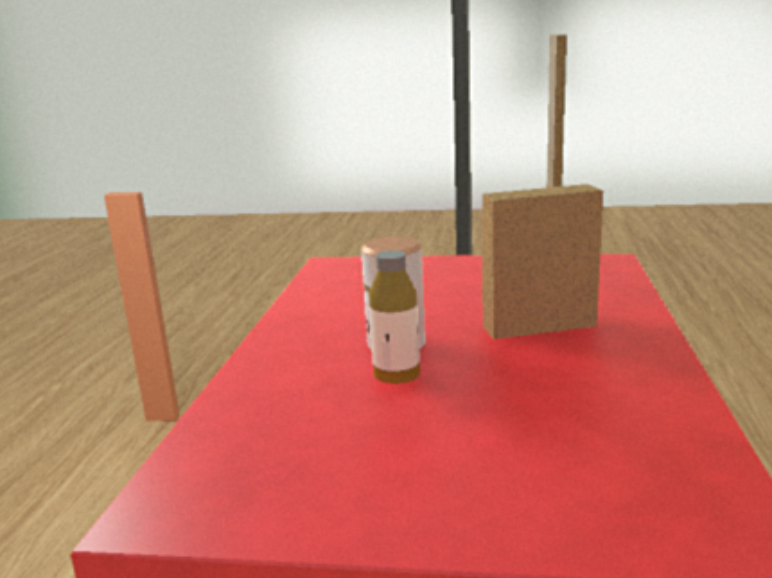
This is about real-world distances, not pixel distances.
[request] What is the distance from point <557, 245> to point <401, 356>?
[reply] 22.7 cm.
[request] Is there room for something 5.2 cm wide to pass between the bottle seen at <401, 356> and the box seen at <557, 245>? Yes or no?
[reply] Yes.
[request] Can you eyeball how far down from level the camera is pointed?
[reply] 19 deg.
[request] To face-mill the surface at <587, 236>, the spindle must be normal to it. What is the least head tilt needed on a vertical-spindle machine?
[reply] 90 deg.
